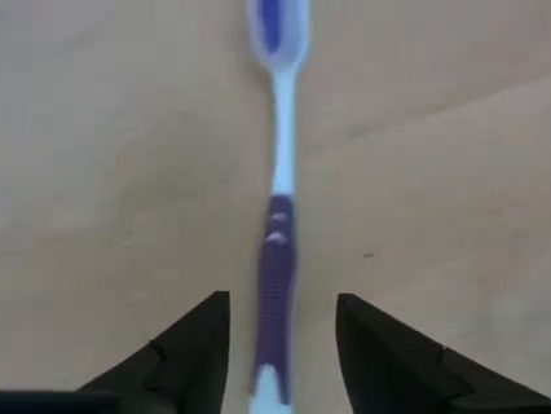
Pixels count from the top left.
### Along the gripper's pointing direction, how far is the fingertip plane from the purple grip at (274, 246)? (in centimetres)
2.3

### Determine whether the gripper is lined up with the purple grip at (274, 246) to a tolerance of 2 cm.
Yes.

